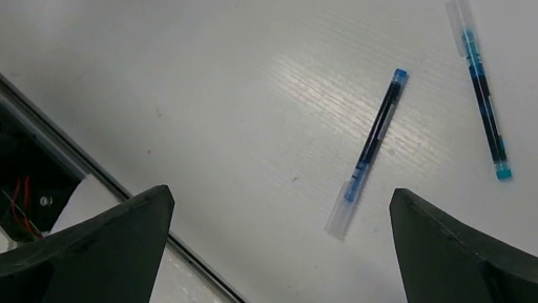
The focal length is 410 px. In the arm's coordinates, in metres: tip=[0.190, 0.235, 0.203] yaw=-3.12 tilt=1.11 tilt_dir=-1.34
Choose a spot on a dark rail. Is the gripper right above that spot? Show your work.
Dark rail: pixel (56, 137)
Where the gripper would land: (385, 213)
Gap right in the picture: about -0.367 m
Gap up in the picture: about 0.088 m
Picture right, in the arm's axes = (cos(yaw), sin(yaw)) = (cos(-3.12), sin(-3.12)) = (-1.000, -0.022)
Picture up, in the arm's axes = (-sin(yaw), cos(yaw)) = (0.022, -1.000)
Move = gap right * picture right + gap up * picture up = -0.367 * (-1.000, -0.022) + 0.088 * (0.022, -1.000) = (0.369, -0.080) m
Goal = tip + move = (0.190, 0.235) + (0.369, -0.080) = (0.559, 0.155) m
Distance to move = sqrt(0.369^2 + (-0.080)^2) = 0.378 m
Lined up (within 0.02 m)? 0.378 >= 0.02, so no
